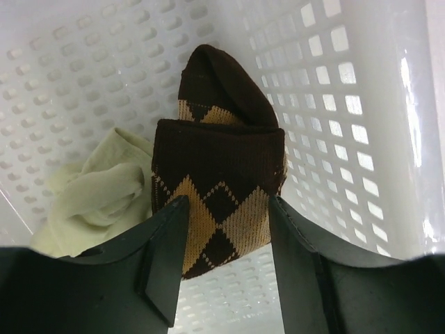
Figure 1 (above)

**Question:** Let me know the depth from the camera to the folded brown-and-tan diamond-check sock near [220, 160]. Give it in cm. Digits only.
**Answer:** 14.1

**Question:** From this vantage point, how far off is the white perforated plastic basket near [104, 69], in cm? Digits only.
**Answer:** 16.4

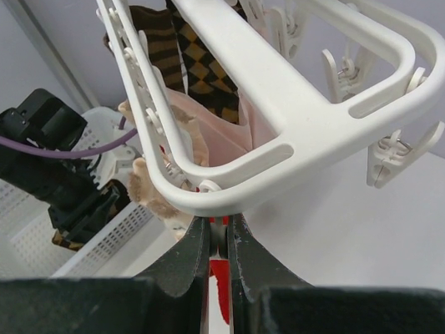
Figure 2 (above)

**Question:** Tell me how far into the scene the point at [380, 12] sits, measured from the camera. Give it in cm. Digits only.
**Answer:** 16.3

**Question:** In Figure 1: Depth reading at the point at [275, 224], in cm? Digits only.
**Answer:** 12.7

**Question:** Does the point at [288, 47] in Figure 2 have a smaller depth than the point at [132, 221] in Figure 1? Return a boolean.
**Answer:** false

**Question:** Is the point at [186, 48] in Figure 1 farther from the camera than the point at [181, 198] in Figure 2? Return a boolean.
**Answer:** true

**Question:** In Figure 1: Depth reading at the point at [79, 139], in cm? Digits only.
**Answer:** 18.0

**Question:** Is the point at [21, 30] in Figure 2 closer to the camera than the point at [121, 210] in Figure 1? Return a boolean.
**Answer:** false

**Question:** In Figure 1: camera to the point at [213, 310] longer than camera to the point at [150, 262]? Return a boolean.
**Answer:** true

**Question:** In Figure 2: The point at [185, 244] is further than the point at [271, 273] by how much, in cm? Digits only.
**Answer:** 2.0

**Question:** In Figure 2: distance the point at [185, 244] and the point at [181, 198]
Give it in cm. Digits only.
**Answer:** 2.4

